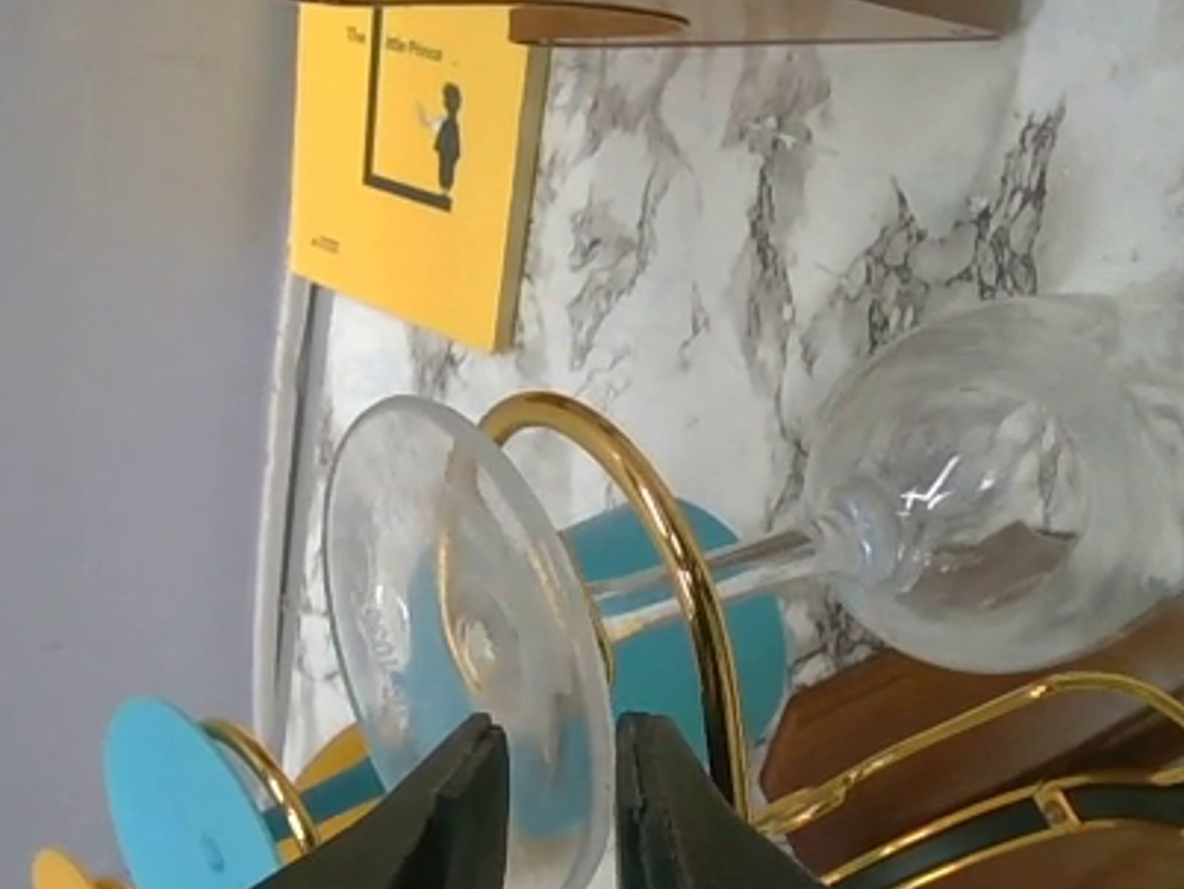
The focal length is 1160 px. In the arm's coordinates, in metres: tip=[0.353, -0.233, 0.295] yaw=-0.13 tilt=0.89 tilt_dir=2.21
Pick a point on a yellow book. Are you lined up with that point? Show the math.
Yellow book: pixel (419, 95)
Where the gripper would land if lowered straight down: (860, 604)
Offset right in the picture ~ -0.315 m
Offset up in the picture ~ 0.130 m
Picture right, in the arm's axes = (cos(yaw), sin(yaw)) = (cos(-0.13), sin(-0.13)) = (0.992, -0.130)
Picture up, in the arm's axes = (-sin(yaw), cos(yaw)) = (0.130, 0.992)
Move = offset right * picture right + offset up * picture up = -0.315 * (0.992, -0.130) + 0.130 * (0.130, 0.992) = (-0.296, 0.170) m
Goal = tip + move = (0.353, -0.233) + (-0.296, 0.170) = (0.057, -0.063) m
Distance to move = sqrt((-0.296)**2 + 0.170**2) = 0.341 m
Lined up (within 0.02 m)? 0.341 >= 0.02, so no
